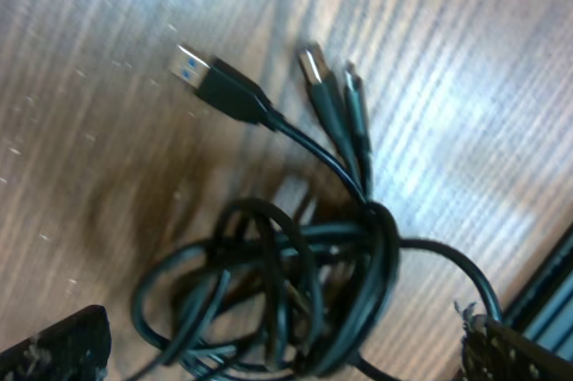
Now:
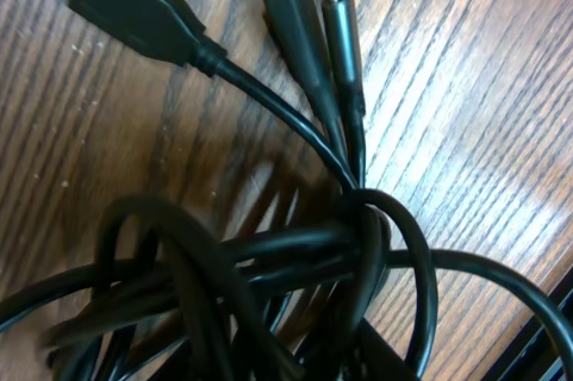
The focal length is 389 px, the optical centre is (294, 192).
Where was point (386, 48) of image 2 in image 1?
[384, 108]
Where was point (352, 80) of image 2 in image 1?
[362, 133]
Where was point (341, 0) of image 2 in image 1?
[355, 90]
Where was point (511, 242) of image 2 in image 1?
[486, 242]
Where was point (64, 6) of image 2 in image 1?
[189, 92]
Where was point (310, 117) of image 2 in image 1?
[334, 154]
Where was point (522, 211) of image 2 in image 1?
[492, 219]
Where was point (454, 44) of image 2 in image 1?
[432, 103]
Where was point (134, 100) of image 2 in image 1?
[223, 144]
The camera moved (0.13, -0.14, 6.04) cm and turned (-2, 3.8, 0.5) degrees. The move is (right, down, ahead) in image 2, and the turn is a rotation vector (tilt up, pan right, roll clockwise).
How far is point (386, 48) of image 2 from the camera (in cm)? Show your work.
Same point in image 1: (384, 108)
Lens distortion: small
Corrected for the turn = (384, 108) rotated by (2, -3.8, -0.5) degrees = (357, 94)
Disparity in y = 94 - 48 = 46 px
Pixels from centre = 94 - 192 = -98 px
Depth = (focal length * move down - pixels from centre * move ahead) / disparity = (389 * (-0.14) - (-98) * 6.04) / 46 = (-54.46 - (-591.92)) / 46 = 537.46 / 46 = 11.7 cm
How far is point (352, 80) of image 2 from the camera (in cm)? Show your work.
Same point in image 1: (362, 133)
Lens distortion: small
Corrected for the turn = (362, 133) rotated by (2, -3.8, -0.5) degrees = (335, 119)
Disparity in y = 119 - 80 = 39 px
Pixels from centre = 119 - 192 = -73 px
Depth = (focal length * move down - pixels from centre * move ahead) / disparity = (389 * (-0.14) - (-73) * 6.04) / 39 = (-54.46 - (-440.92)) / 39 = 386.46 / 39 = 9.9 cm
